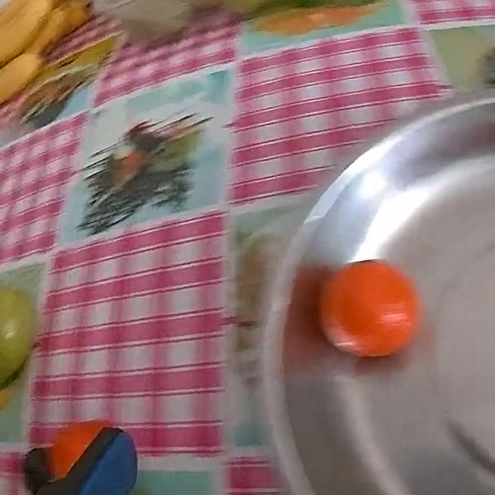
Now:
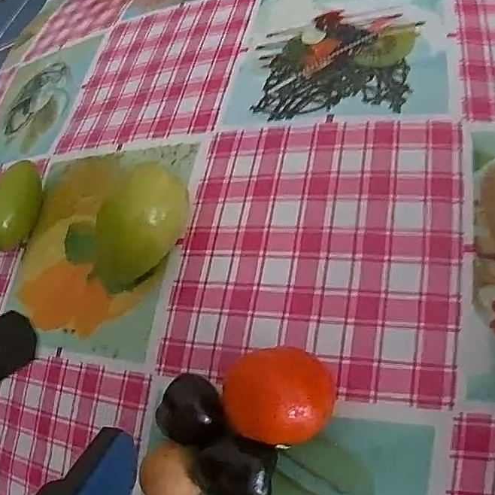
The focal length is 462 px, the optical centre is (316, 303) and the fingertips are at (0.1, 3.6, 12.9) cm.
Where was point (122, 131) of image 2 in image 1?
out of view
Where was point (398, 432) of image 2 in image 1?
[185, 477]
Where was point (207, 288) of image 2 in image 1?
[54, 380]
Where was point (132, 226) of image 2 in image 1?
out of view
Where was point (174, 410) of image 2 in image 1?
[31, 475]
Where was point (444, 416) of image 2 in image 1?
[216, 461]
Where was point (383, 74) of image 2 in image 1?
[171, 178]
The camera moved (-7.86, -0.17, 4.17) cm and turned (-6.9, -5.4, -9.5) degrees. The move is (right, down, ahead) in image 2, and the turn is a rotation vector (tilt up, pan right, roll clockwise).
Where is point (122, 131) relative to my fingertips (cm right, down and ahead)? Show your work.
Same point in image 1: out of view, so can't triangulate
Depth ≈ 24.5 cm
Right of the camera ≈ -11.6 cm
Down from the camera ≈ -10.3 cm
From the fingertips = (right, down, depth) - fingertips = (-11.6, -10.3, 24.5) - (0.1, 3.6, 12.9) = (-11.7, -13.9, 11.6) cm
If I closed now, would that point be between the fingertips? no
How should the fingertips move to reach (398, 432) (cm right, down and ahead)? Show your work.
Same point in image 1: (185, 477)
Lens distortion: too large to triangulate
Depth ≈ 15.9 cm
Right of the camera ≈ 2.9 cm
Down from the camera ≈ 4.6 cm
From the fingertips = (right, down, depth) - fingertips = (2.9, 4.6, 15.9) - (0.1, 3.6, 12.9) = (2.8, 1.0, 3.0) cm
If I closed now, would that point be between the fingertips? no
